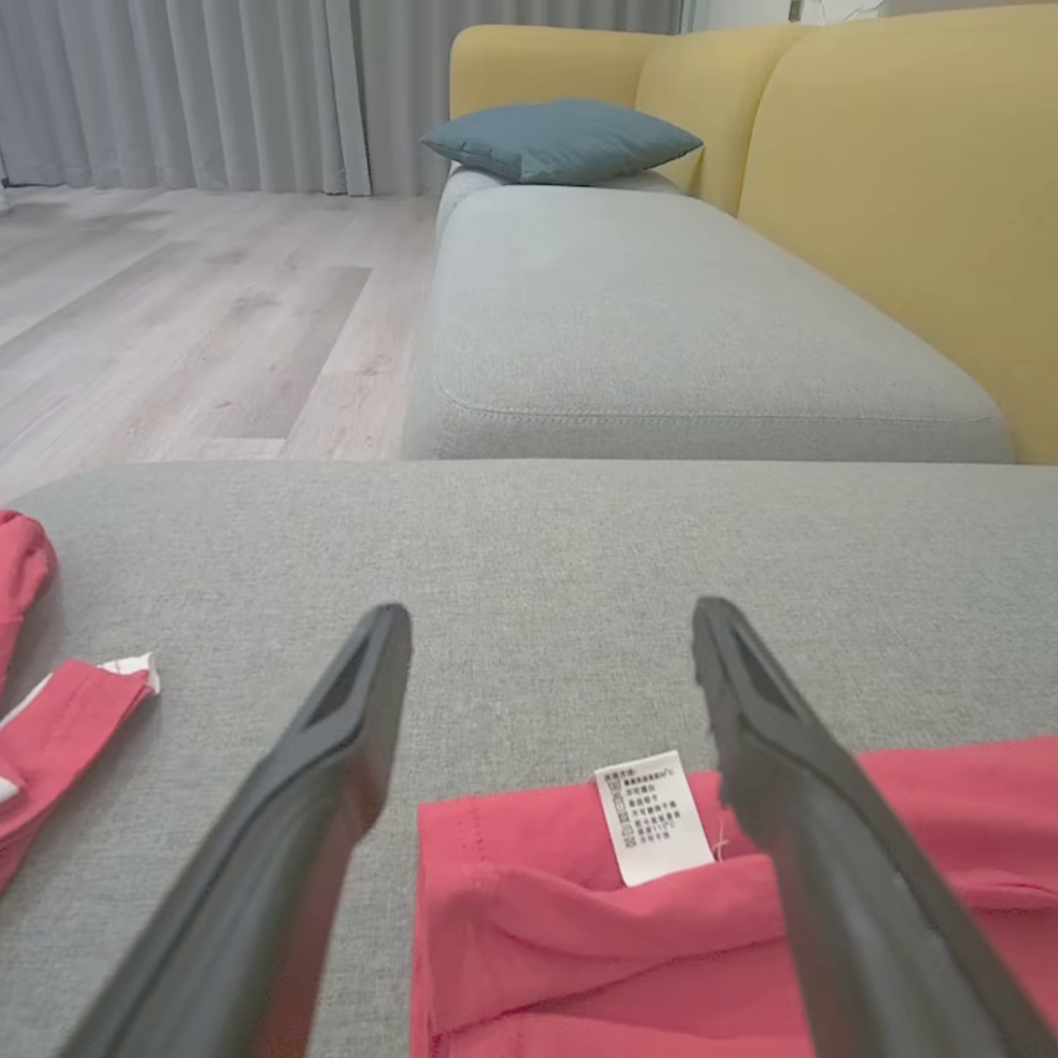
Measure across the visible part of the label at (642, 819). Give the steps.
True size ≈ 2.5 cm
Edges: (609, 830), (695, 803)
Size in pixels = √((695 − 609)² + (830 − 803)²) = 90 px
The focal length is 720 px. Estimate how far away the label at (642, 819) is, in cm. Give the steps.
Distance from the camera = focal length × true size ÷ size in pixels = 720 × 2.5 ÷ 90 = 20.0 cm
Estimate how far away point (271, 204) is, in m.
3.042
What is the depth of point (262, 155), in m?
3.257
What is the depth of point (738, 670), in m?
0.090
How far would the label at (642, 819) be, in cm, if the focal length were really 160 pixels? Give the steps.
Distance from the camera = focal length × true size ÷ size in pixels = 160 × 2.5 ÷ 90 = 4.4 cm
